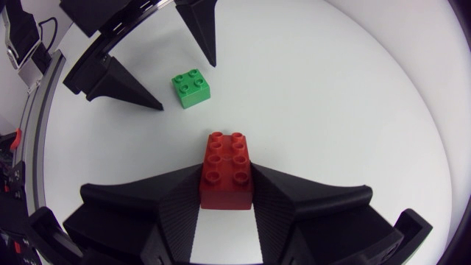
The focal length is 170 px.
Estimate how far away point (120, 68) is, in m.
0.121
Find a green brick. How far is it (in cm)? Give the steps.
Position in the image: (190, 85)
Endpoints: (177, 93), (205, 81)
Apparent size = sqrt((205 - 177)^2 + (93 - 81)^2) = 30 px
Physical size: about 3.0 cm
Depth = focal length * physical size / apparent size = 170 * 3.0 / 30 = 17.0 cm
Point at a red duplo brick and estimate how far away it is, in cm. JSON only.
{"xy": [226, 183], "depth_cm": 9.5}
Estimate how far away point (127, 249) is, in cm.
2.5
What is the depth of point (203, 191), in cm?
9.0
